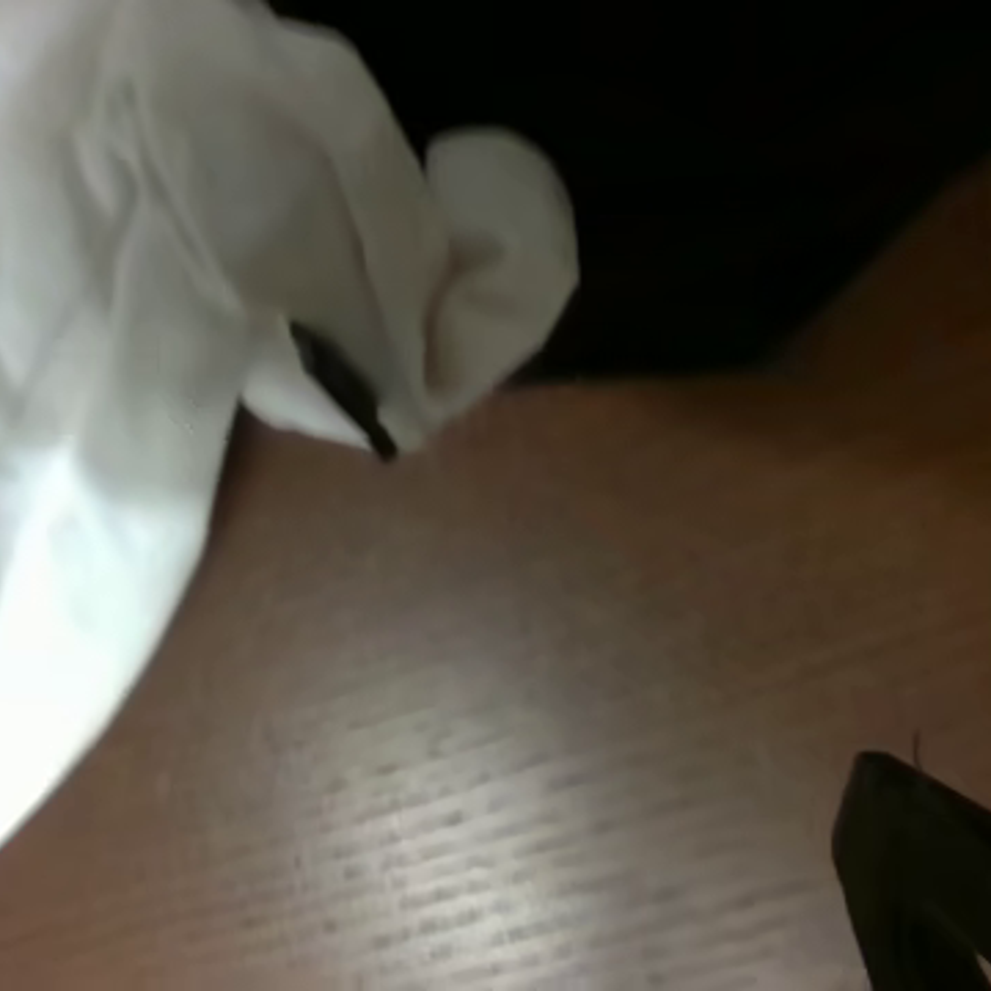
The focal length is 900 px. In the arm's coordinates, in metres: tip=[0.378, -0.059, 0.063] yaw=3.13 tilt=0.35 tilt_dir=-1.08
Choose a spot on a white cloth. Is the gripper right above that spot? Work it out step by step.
White cloth: at (70, 188)
Spot straight below the gripper: (467, 631)
Offset right in the image ~ -0.050 m
Offset up in the image ~ 0.071 m
Image right, in the arm's axes = (cos(yaw), sin(yaw)) = (cos(3.13), sin(3.13)) = (-1.000, 0.012)
Image up, in the arm's axes = (-sin(yaw), cos(yaw)) = (-0.012, -1.000)
Move = offset right * image right + offset up * image up = -0.050 * (-1.000, 0.012) + 0.071 * (-0.012, -1.000) = (0.049, -0.072) m
Goal = tip + move = (0.378, -0.059) + (0.049, -0.072) = (0.427, -0.131) m
Length of the move = sqrt(0.049**2 + (-0.072)**2) = 0.087 m
Lined up (within 0.02 m)? 0.087 >= 0.02, so no
